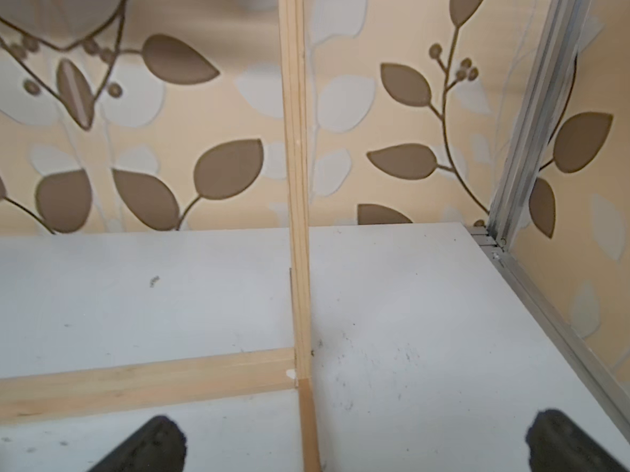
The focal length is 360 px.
Prompt: In this image, how far are the gripper's fingertips from the post at <294, 143> in centimeters?
Response: 14

